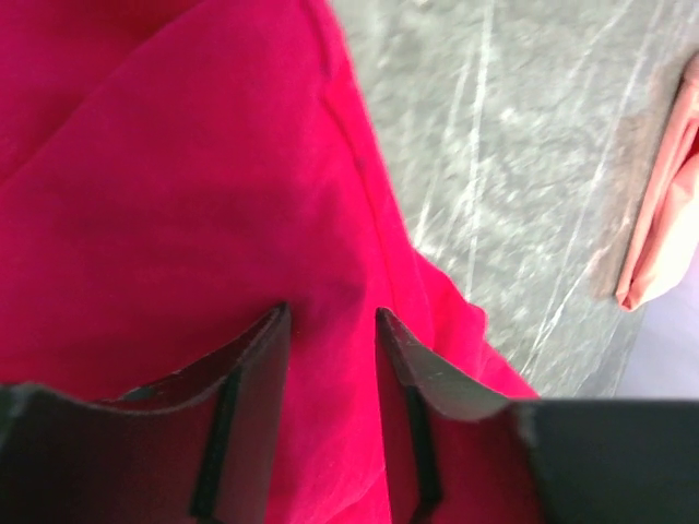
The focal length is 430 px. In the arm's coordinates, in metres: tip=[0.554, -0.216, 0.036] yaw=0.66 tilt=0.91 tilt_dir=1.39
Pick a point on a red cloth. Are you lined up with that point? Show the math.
Red cloth: at (194, 180)
Spot straight below the gripper: (320, 310)
Offset right in the picture ≈ -0.038 m
Offset up in the picture ≈ 0.049 m
Picture right, in the arm's axes = (cos(yaw), sin(yaw)) = (cos(0.66), sin(0.66)) = (0.790, 0.613)
Picture up, in the arm's axes = (-sin(yaw), cos(yaw)) = (-0.613, 0.790)
Move = offset right × picture right + offset up × picture up = -0.038 × (0.790, 0.613) + 0.049 × (-0.613, 0.790) = (-0.060, 0.015) m
Target = tip + move = (0.554, -0.216) + (-0.060, 0.015) = (0.494, -0.201) m
Distance to move = √((-0.060)² + 0.015²) = 0.062 m
Lined up (within 0.02 m)? 0.062 ≥ 0.02, so no
